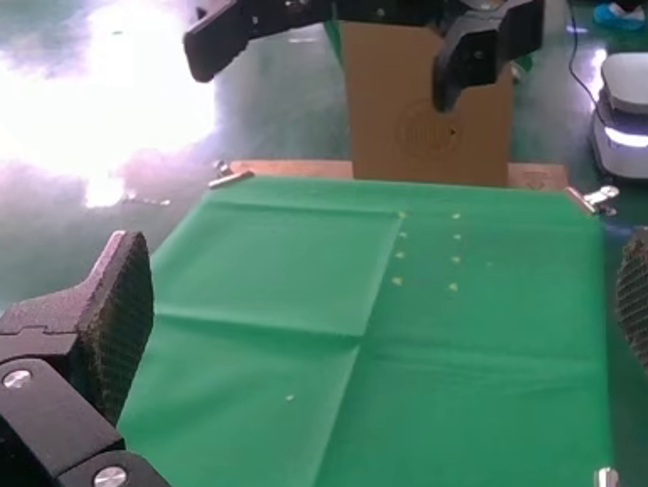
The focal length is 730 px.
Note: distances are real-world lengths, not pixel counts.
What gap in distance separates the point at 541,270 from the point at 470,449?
0.958 feet

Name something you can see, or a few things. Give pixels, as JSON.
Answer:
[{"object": "smaller closed brown cardboard box", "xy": [413, 137]}]

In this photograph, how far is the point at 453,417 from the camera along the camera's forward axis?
709 millimetres

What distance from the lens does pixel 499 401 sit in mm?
723

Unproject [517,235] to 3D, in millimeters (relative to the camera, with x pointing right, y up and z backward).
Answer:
(252, 11, -951)

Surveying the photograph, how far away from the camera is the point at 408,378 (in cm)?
75.1

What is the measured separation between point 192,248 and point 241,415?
290 mm

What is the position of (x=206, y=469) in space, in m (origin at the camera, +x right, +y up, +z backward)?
(-0.105, -0.202, -0.666)

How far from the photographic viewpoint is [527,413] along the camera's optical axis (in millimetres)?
709

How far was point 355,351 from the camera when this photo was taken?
30.73 inches

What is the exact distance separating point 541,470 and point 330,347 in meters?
0.25

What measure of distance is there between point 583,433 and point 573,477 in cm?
5.2

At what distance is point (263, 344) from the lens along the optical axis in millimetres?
796

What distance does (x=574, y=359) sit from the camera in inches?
30.04

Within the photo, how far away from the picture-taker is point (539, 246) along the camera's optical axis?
92.6cm
